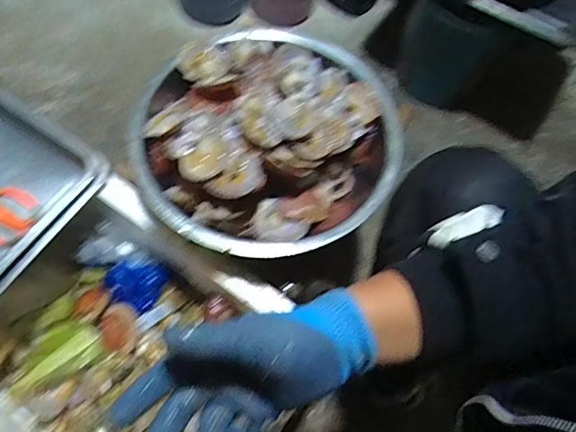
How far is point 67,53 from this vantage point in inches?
46.23

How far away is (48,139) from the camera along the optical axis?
69.6 centimetres

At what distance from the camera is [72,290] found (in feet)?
2.567

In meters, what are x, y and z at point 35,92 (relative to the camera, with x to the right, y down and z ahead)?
(-0.634, -0.311, 1.156)

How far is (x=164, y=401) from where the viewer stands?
34.4 cm

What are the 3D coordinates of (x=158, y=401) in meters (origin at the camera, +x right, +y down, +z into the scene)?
(-0.095, 0.136, 0.342)

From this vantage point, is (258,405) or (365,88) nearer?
(258,405)

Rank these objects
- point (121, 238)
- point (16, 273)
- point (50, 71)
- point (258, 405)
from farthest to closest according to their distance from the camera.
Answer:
point (50, 71) → point (121, 238) → point (16, 273) → point (258, 405)

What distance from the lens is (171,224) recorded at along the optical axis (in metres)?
0.612

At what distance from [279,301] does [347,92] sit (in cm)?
32.7

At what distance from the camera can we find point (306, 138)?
2.241 feet

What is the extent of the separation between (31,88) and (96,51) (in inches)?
7.44

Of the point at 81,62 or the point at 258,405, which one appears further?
the point at 81,62

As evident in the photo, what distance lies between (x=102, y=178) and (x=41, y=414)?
38.9cm

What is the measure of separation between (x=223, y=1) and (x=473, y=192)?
939mm

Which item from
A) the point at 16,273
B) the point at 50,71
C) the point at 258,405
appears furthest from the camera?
the point at 50,71

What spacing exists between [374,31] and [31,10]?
0.892 metres

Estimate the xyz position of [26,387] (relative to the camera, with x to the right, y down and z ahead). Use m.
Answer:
(-0.411, 0.270, 0.723)

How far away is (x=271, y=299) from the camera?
2.192 ft

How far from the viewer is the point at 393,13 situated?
1.244m

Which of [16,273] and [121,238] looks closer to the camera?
[16,273]

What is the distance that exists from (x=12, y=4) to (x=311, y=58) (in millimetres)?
913

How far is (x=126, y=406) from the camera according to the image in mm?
335
